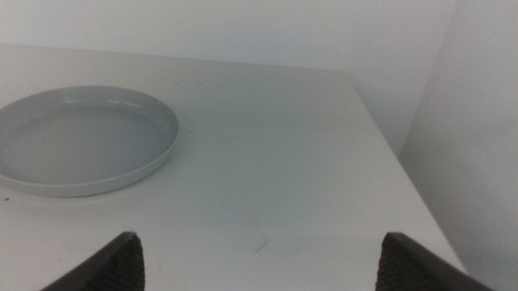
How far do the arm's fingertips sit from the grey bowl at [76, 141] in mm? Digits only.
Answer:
336
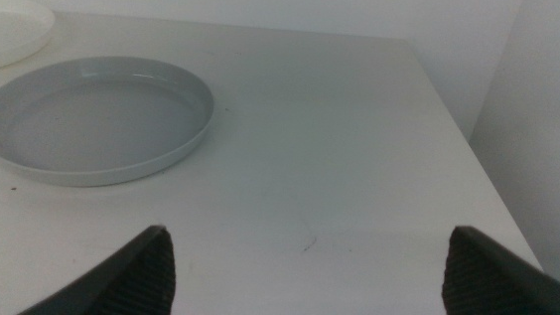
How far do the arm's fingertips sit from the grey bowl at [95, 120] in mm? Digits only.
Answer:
334
